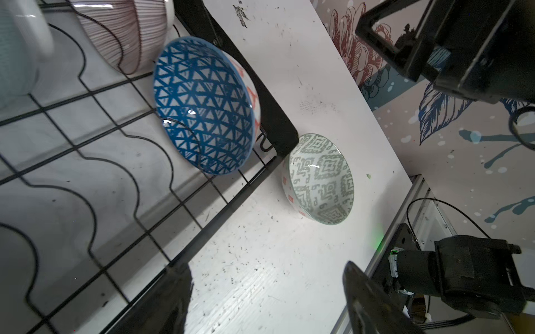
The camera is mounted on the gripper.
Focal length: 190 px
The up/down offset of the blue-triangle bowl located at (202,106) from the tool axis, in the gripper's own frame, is 4.4 centimeters up.
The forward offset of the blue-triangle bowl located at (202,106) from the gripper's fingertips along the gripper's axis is 16.4 centimeters.
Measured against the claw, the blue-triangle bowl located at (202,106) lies left.
